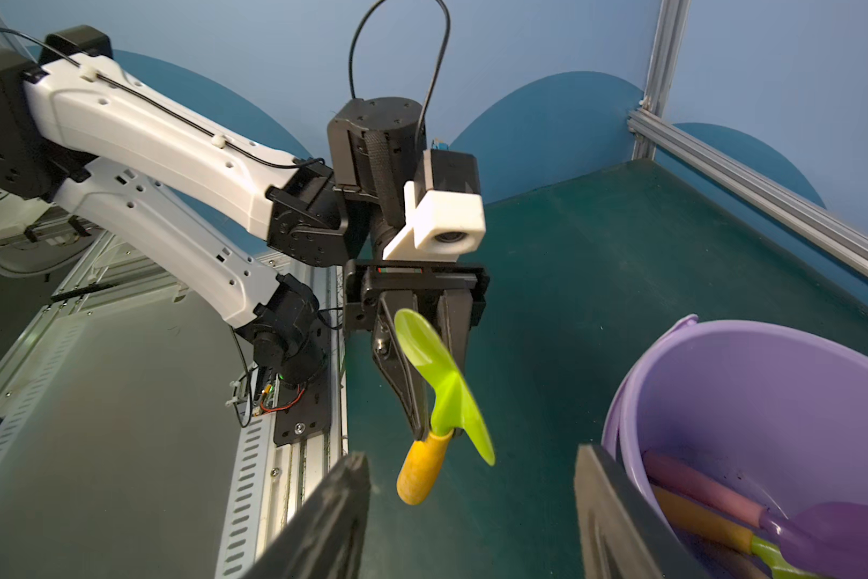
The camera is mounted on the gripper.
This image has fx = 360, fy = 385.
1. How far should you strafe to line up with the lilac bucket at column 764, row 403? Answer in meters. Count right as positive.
+0.263
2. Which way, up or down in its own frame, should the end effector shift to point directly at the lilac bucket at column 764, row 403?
down
